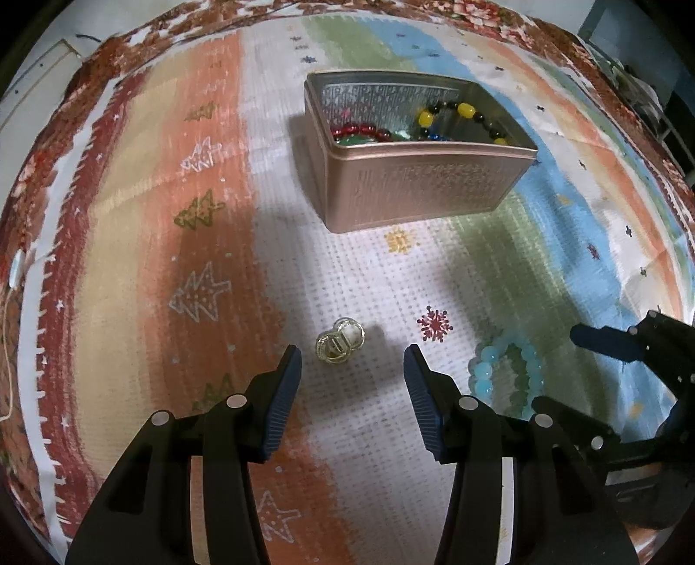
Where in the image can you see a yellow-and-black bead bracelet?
(464, 111)

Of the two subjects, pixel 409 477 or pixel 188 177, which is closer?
pixel 409 477

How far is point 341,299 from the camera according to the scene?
0.152m

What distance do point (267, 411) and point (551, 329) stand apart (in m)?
0.199

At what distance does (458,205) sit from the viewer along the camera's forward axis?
0.169m

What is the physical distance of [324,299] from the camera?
0.151m

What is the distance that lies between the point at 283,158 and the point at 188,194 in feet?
0.265

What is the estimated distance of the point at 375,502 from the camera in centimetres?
11.4

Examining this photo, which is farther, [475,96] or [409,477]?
[475,96]

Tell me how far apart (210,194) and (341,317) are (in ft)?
0.442

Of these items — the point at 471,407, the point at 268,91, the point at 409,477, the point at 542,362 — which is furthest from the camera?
the point at 268,91

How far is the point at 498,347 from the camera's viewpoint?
0.495ft

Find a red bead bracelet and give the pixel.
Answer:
[362, 132]

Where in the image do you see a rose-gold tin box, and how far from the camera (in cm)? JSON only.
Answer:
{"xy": [416, 186], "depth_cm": 13.9}

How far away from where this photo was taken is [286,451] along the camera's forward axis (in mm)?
120

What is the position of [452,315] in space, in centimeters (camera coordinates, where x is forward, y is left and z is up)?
(15.8, -6.3, -1.8)

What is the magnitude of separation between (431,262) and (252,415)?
0.139 metres

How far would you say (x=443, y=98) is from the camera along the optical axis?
6.70 inches

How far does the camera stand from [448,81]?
154 millimetres

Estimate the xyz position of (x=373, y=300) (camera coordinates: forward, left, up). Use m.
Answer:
(0.155, -0.013, -0.008)
